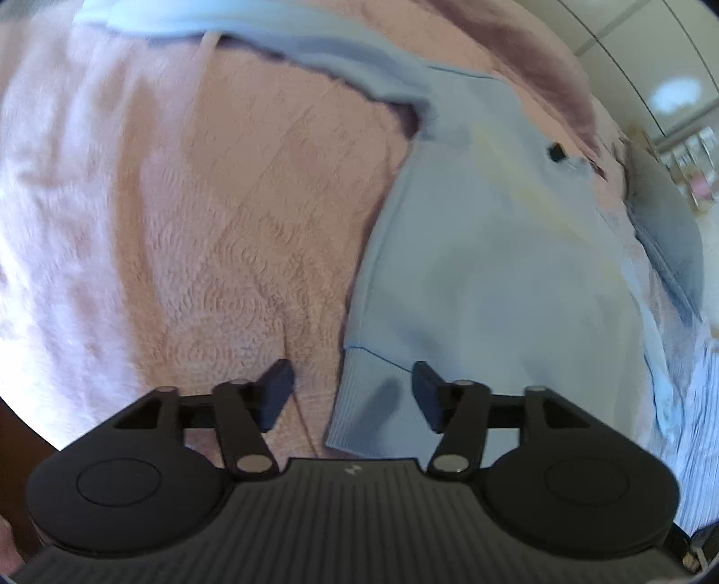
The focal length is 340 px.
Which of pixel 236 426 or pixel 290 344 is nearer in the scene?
pixel 236 426

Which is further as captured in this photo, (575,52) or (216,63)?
(575,52)

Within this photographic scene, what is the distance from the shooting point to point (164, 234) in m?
0.166

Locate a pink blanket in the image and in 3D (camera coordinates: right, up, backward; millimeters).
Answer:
(202, 224), at (-86, 39, -175)

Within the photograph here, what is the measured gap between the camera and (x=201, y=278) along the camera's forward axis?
16.9 cm

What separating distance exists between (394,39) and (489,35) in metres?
0.276

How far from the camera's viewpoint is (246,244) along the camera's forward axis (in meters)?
0.182

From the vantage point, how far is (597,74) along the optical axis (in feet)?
4.063

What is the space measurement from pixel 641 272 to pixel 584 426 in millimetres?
771

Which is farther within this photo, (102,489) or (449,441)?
(449,441)

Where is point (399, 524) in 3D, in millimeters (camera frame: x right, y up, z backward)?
(8, -39, -46)

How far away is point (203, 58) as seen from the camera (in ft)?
0.649

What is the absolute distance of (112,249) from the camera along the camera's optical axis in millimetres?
149

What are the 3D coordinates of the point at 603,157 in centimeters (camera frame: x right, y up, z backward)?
(63.4, 34.3, -62.2)

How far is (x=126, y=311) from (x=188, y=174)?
90 millimetres

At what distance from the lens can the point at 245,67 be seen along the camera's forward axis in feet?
0.713

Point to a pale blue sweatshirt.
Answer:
[485, 270]

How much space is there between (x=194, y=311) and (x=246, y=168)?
0.097 meters

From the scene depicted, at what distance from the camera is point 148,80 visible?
0.581 feet
